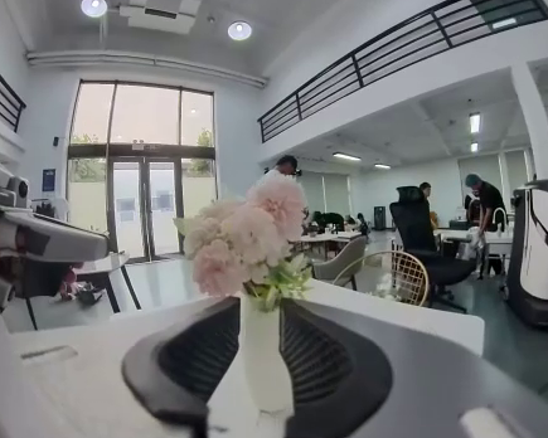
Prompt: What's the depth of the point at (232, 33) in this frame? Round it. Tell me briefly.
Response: About 3.1m.

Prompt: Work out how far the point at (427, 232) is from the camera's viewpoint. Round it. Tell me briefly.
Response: It's 1.6m away.

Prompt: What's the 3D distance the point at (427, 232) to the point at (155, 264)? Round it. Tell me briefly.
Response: It's about 4.8m.

